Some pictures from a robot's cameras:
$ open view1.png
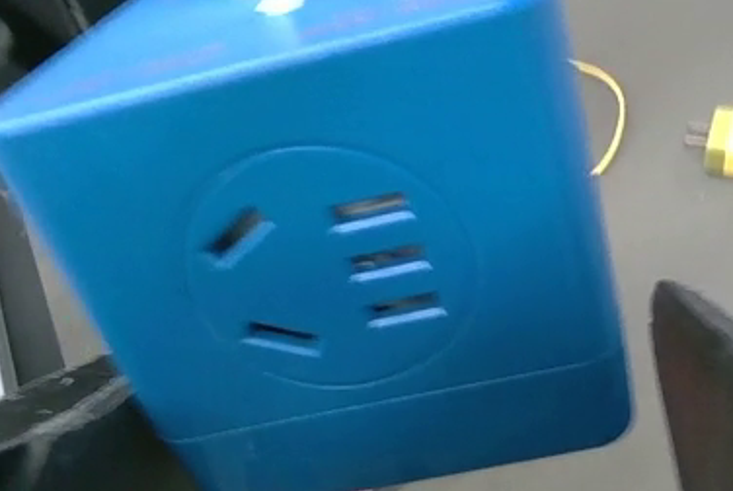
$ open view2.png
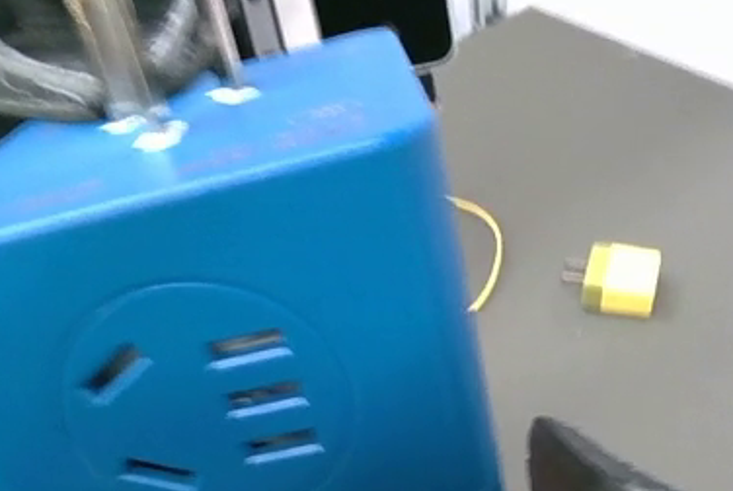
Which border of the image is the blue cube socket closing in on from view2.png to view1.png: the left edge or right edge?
right edge
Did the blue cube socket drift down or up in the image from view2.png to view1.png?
up
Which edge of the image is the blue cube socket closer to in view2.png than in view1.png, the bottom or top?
bottom
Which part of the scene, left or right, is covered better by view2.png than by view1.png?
right
